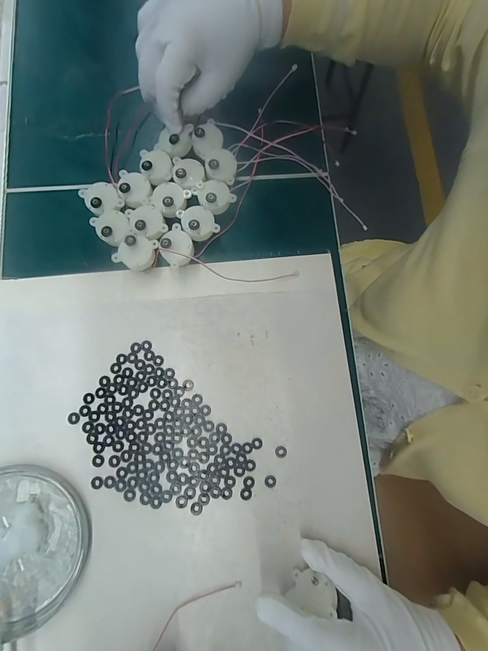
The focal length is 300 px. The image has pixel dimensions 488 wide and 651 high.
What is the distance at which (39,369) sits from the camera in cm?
28.6

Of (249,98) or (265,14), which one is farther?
(249,98)

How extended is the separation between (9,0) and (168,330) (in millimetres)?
440

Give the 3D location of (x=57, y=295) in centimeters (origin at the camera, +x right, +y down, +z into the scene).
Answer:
(-18.7, -3.1, 29.9)

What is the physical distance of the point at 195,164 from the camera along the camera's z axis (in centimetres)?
30.3

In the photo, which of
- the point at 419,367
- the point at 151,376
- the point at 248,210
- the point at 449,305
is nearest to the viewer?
the point at 449,305

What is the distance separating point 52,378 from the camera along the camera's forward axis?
28.5 cm

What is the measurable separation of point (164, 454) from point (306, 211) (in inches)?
11.47

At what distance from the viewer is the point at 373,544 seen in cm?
27.1

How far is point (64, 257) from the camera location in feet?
1.006

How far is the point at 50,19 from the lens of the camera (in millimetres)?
358

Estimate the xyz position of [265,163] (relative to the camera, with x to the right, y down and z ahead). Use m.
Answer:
(0.024, -0.177, 0.326)

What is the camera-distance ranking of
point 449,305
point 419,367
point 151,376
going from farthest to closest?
1. point 151,376
2. point 419,367
3. point 449,305

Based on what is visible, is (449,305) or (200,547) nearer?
(449,305)

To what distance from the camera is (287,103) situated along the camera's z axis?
334 mm

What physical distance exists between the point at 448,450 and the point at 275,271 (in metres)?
0.219

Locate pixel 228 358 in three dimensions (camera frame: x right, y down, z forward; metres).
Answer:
(-0.015, 0.033, 0.296)

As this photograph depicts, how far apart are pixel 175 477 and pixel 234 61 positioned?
385 mm

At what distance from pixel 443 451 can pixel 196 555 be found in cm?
23.2

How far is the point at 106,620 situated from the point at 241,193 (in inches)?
16.05

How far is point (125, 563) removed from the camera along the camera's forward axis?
0.256 m

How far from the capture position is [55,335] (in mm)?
291
